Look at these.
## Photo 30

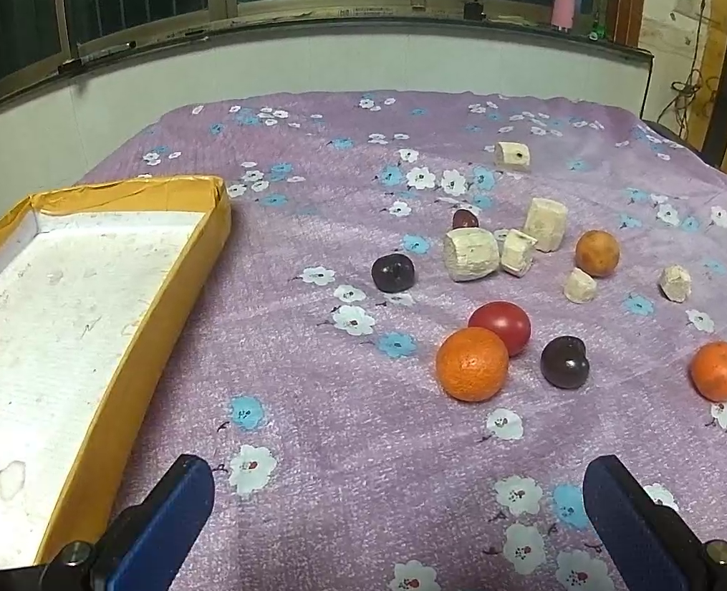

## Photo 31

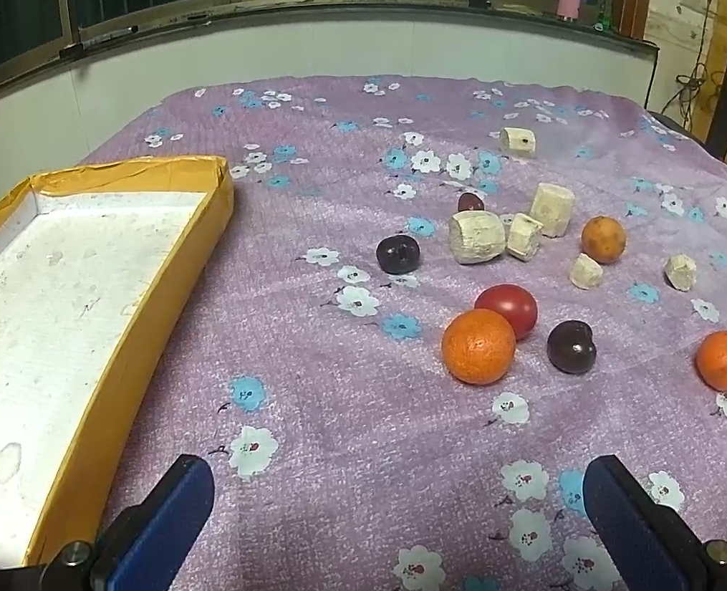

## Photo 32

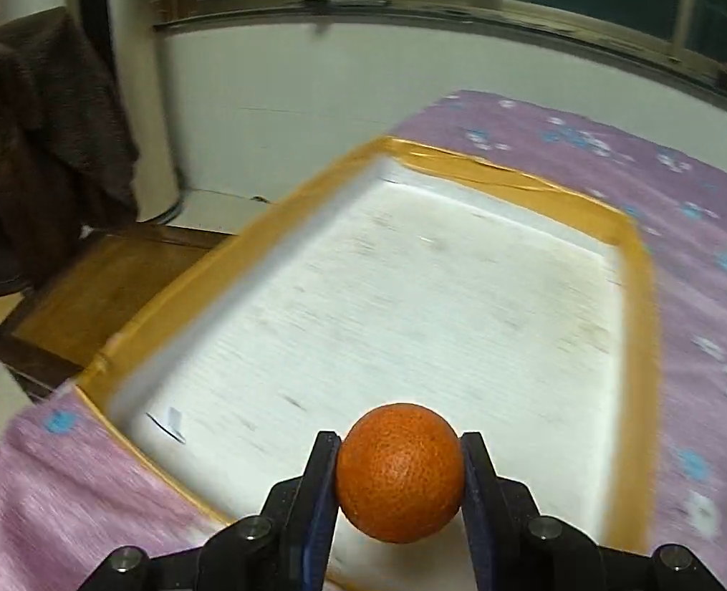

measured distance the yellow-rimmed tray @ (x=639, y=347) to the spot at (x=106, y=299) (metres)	0.766
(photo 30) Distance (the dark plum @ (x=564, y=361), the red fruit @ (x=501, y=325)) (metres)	0.036
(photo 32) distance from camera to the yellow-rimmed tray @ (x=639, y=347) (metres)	0.206
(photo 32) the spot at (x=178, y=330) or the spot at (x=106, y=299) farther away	spot at (x=106, y=299)
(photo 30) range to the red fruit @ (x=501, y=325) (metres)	0.209
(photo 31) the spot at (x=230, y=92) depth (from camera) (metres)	0.551
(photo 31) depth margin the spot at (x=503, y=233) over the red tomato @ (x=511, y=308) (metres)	0.049
